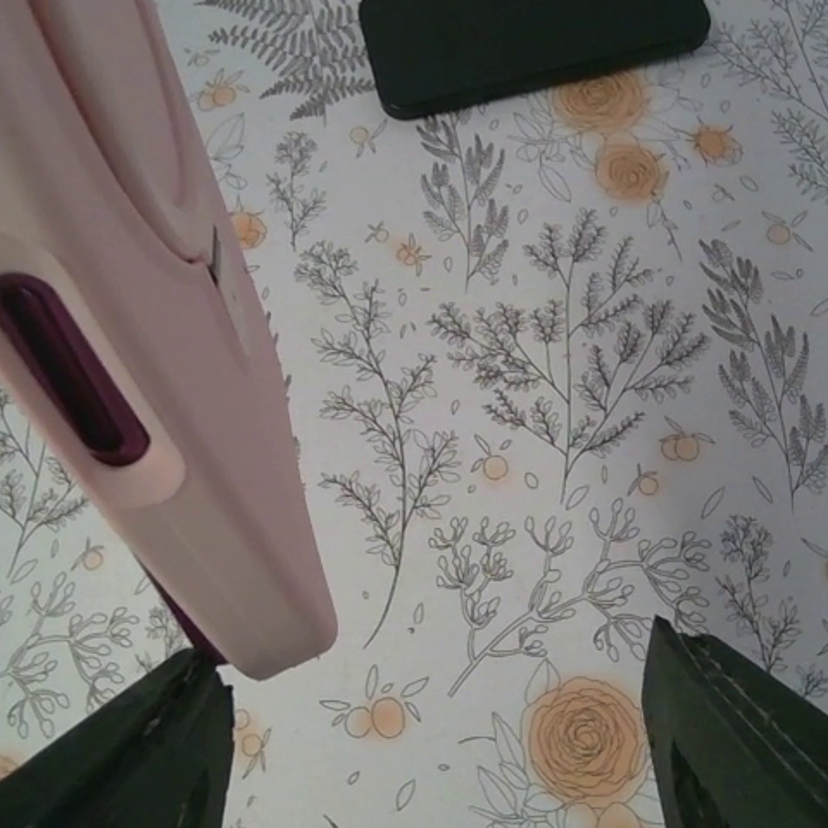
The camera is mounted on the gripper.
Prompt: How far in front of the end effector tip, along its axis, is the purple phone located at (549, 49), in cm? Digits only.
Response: 28.9

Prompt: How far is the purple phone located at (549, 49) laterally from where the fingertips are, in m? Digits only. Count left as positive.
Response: -0.039

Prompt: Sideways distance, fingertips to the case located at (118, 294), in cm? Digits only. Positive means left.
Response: 2.8

